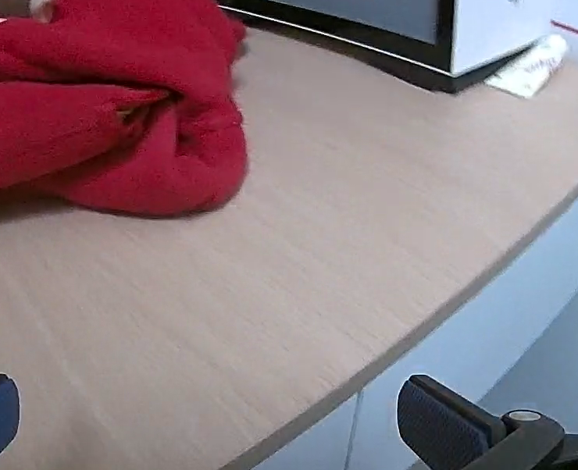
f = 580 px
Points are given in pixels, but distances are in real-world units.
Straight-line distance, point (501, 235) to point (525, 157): 9.9 centimeters.
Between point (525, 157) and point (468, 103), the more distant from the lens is point (468, 103).
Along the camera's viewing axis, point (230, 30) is 40.7 centimeters out.
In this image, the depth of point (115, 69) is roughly 31.2 centimeters.
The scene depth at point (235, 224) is 29.3 centimeters.
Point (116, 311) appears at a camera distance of 23.9 centimeters.
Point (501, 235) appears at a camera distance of 29.5 centimeters.
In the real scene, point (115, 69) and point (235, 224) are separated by 11.6 centimeters, point to point.
